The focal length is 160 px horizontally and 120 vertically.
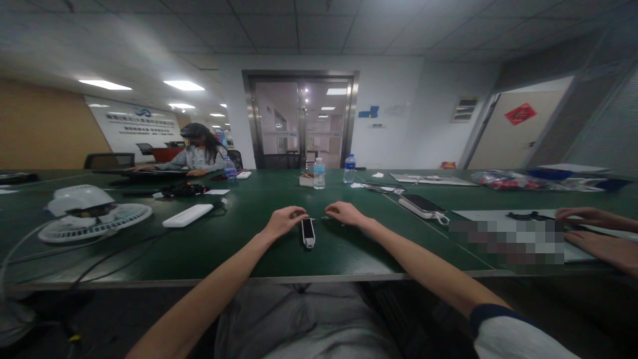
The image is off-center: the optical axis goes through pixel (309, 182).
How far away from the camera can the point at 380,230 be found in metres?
0.36

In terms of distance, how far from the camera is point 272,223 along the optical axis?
389 millimetres

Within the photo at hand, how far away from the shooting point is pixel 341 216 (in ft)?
1.46

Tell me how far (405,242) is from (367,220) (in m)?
0.10

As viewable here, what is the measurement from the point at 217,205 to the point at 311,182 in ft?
1.52

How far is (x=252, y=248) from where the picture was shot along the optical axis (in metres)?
0.32

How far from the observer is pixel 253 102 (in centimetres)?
286.3

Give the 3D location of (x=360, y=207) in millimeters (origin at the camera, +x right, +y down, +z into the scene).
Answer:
(256, 167, 790)

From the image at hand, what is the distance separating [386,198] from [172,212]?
90.2 centimetres

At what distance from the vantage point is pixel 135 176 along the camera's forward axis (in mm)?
958

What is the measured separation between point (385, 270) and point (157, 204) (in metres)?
0.91

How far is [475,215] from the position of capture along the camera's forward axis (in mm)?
554

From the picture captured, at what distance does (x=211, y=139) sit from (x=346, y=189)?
1.38 m

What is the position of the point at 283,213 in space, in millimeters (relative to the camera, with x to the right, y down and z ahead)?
(-65, 106, 399)

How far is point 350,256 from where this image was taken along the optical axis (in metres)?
0.36

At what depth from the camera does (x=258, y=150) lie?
3.17m

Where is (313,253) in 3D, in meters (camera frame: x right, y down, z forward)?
(0.010, 0.219, 0.367)

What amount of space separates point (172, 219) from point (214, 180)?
0.77 metres
